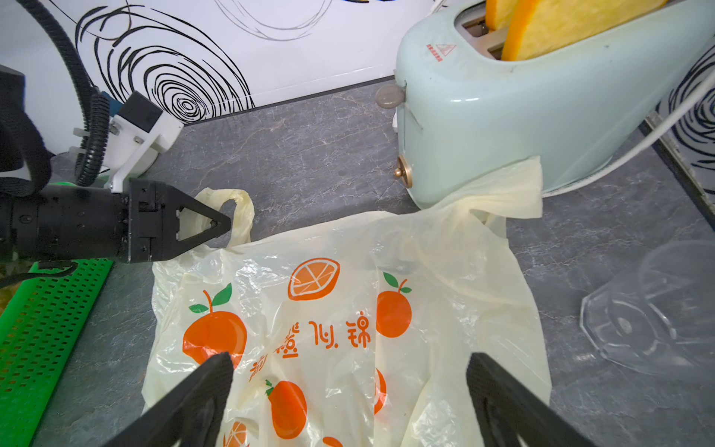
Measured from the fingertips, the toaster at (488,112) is 17.9 cm away.
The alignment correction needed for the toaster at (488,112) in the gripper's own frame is 9.7 cm right and 7.4 cm up.
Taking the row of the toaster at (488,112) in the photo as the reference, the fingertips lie below it.
